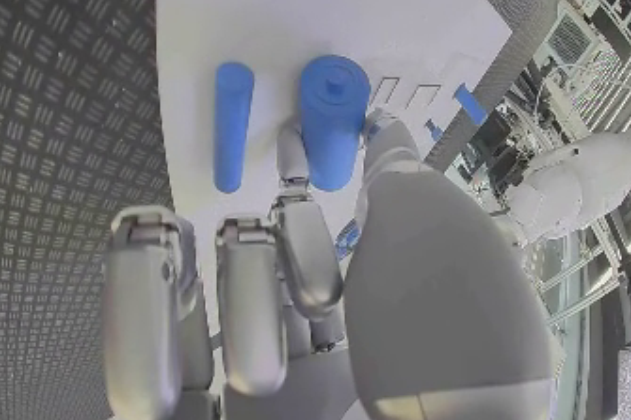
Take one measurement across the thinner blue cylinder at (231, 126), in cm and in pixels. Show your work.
Real span ≈ 4.9 cm
Opposite edges: (228, 193), (235, 63)
Span in pixels = √((235 − 228)² + (193 − 63)²) = 130 px
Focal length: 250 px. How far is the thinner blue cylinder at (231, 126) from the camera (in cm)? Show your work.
Distance = focal length × real span / span in pixels = 250 × 4.9 / 130 = 9.4 cm
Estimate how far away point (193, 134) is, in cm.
9.6
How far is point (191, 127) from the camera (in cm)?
9.3
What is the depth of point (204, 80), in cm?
8.4
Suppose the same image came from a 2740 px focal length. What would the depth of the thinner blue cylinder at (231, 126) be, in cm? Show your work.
Distance = focal length × real span / span in pixels = 2740 × 4.9 / 130 = 103.3 cm
